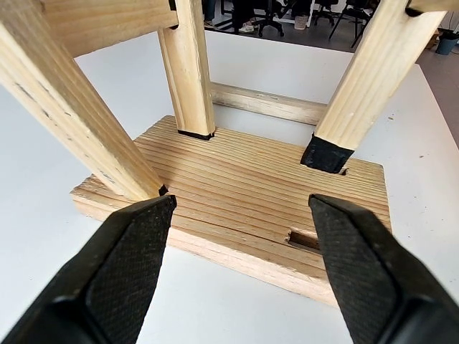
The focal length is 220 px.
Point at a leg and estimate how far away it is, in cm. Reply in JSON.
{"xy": [183, 50], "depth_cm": 18.5}
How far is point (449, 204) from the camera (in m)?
0.214
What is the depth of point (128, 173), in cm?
14.2
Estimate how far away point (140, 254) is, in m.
0.070
